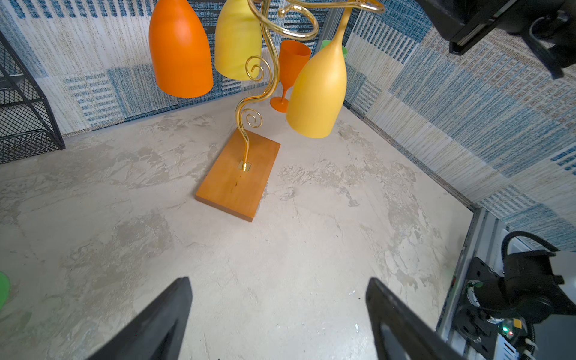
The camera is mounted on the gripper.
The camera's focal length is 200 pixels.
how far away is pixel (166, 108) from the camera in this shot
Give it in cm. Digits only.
54.7
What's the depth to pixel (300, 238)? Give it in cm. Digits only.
41.1
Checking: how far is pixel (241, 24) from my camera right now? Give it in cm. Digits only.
30.5
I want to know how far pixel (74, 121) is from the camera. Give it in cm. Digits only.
42.5
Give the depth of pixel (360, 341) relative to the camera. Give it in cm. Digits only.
33.4
